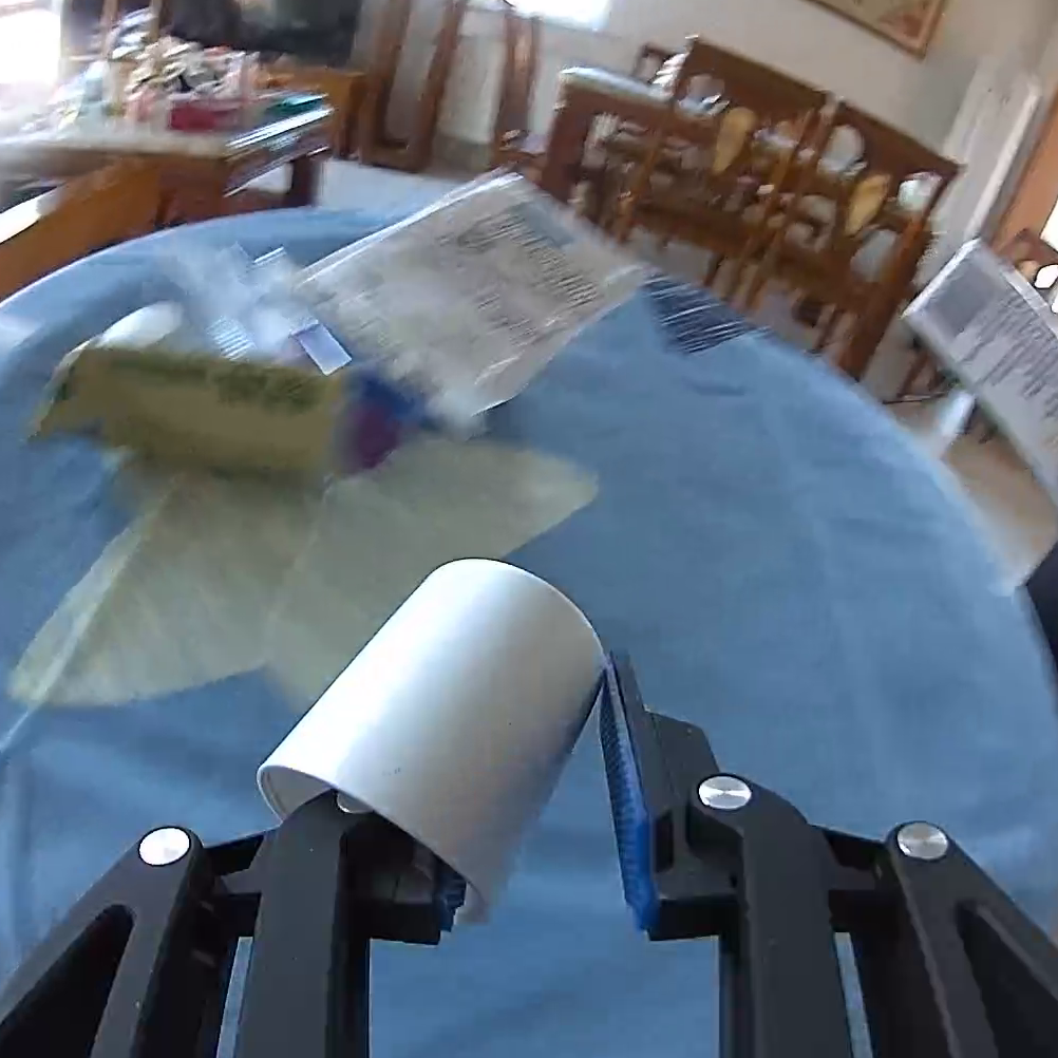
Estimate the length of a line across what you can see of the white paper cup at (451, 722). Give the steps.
Real size: about 3.5 cm
Edges: (350, 664), (557, 783)
Apparent size = sqrt((557 - 350)^2 + (783 - 664)^2) = 239 px
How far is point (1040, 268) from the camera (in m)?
2.291
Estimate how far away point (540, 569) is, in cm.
21.7
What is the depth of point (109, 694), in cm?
13.9
